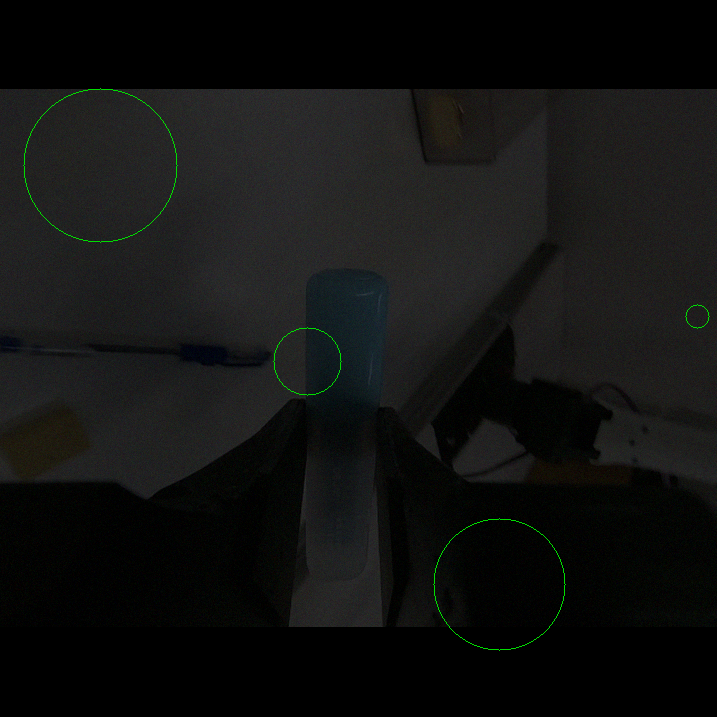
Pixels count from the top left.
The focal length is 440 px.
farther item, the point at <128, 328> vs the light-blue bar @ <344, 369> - the point at <128, 328>
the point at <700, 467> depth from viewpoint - 45.3cm
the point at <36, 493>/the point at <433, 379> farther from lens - the point at <433, 379>
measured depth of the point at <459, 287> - 48.9cm
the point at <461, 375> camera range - 53.0cm
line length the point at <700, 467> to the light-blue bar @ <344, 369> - 49.6cm
